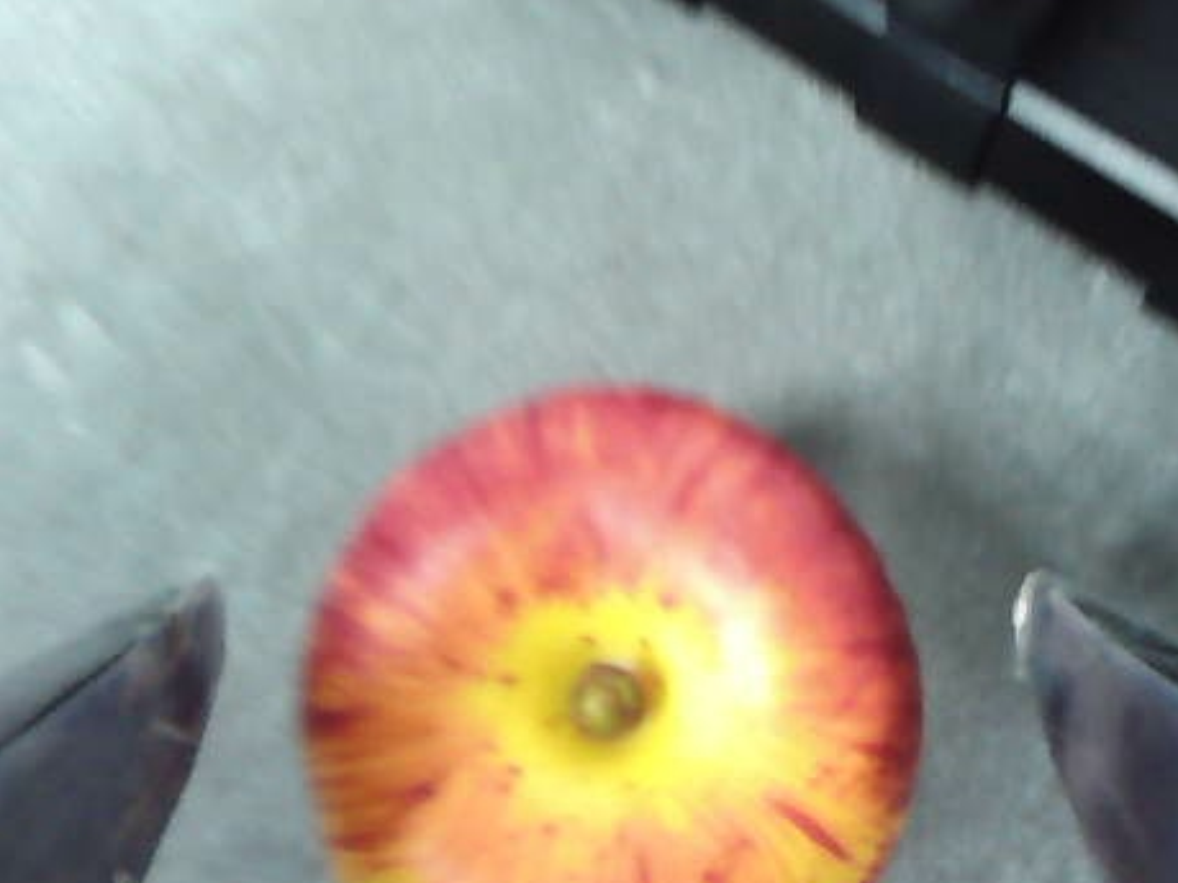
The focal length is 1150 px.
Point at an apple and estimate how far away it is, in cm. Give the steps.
Position in the image: (614, 668)
Opposite edges: (303, 701), (919, 687)
Apparent span = sqrt((919 - 303)^2 + (701 - 687)^2) = 616 px
Real span: about 6.1 cm
Depth = focal length * real span / apparent span = 1150 * 6.1 / 616 = 11.4 cm
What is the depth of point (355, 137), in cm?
21.4
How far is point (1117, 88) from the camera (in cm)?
18.2
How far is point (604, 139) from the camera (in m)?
0.204
